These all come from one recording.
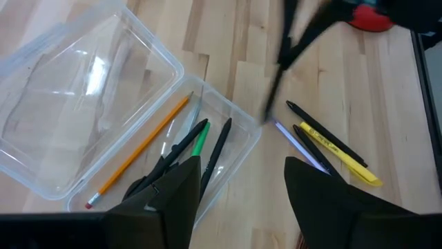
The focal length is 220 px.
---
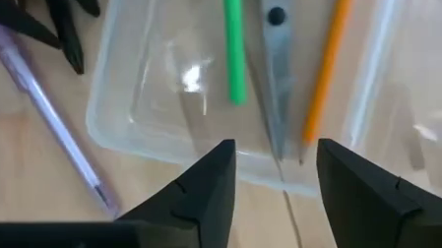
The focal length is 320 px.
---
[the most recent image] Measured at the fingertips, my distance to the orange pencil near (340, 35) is 102 millimetres.
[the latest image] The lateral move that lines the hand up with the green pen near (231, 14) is 23 millimetres to the left.
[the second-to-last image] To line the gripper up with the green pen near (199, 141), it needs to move 43 millimetres to the left.
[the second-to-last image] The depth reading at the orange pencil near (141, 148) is 291 millimetres.
